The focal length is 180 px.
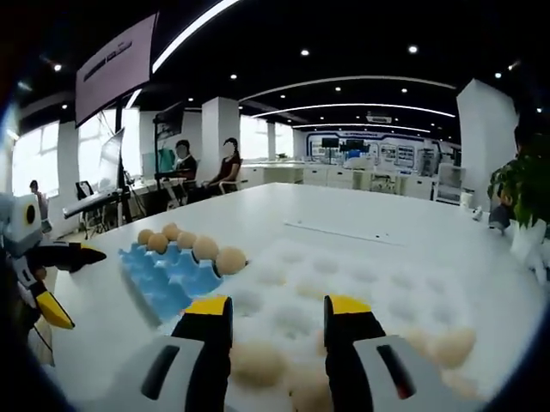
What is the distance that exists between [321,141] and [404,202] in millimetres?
5698

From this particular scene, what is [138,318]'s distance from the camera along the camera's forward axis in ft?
0.491

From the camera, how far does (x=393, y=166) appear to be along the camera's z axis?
2.646m

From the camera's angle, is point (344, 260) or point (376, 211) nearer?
point (344, 260)

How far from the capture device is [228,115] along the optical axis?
404.0cm

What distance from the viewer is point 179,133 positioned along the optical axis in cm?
143.2

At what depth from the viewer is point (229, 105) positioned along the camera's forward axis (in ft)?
13.018

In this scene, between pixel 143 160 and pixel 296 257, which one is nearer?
pixel 296 257

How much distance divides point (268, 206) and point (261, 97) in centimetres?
511.5

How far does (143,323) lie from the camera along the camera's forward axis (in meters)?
0.144

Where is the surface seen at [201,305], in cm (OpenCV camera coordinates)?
(-4.1, 5.0, 8.3)

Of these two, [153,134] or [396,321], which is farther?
[153,134]

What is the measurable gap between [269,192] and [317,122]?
647.3cm

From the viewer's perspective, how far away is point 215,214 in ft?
1.862

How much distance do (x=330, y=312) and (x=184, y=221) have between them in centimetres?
52.1

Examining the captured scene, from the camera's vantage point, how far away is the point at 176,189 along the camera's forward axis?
2.093 meters

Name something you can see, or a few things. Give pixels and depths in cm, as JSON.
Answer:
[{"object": "egg", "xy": [255, 362], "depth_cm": 9.8}, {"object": "white tray", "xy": [369, 295], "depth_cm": 16.4}]

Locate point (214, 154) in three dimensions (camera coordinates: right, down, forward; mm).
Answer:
(-1559, -1435, 4113)
